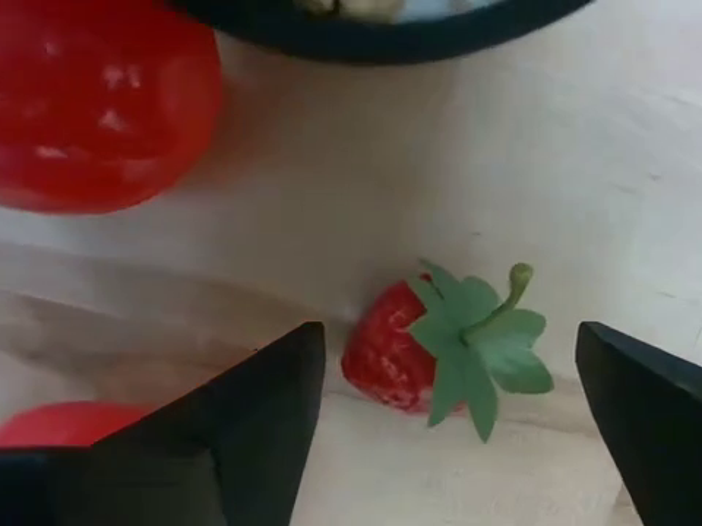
Measured from the fingertips, the red fruit at (x=78, y=94) is 9 centimeters away.
The small strawberry at (x=429, y=351) is at a depth of 11 centimeters.
